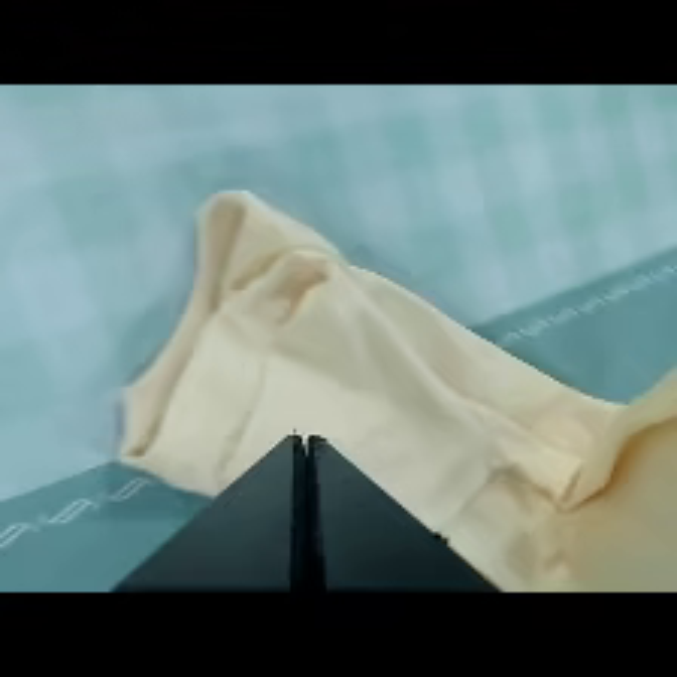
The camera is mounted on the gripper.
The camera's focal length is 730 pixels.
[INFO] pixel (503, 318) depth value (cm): 55.4
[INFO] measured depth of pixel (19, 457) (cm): 38.7
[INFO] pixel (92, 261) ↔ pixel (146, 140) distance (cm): 7.8
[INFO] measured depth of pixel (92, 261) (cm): 40.6
